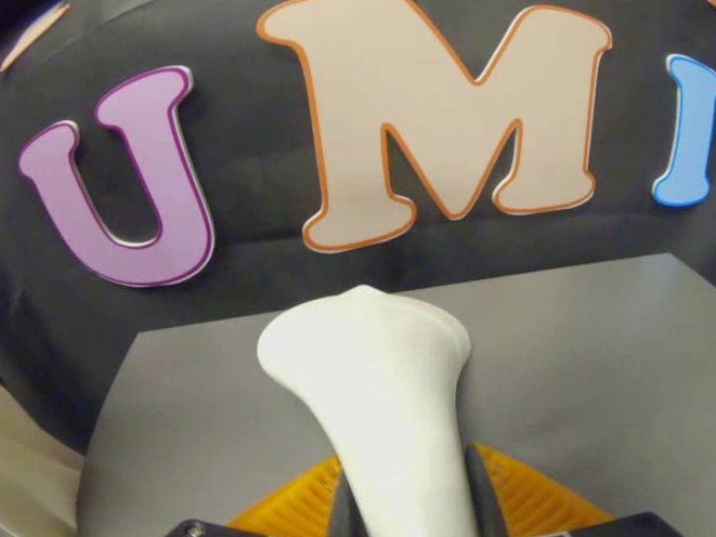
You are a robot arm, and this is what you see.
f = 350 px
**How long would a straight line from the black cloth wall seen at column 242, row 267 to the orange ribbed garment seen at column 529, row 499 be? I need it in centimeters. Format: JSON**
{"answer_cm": 39.1}

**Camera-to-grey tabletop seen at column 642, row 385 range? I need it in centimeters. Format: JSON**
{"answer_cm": 15.3}

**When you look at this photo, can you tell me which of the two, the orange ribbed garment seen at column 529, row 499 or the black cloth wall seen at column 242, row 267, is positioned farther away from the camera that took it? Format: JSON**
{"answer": "black cloth wall"}

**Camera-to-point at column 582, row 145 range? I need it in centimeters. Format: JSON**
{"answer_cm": 33.6}

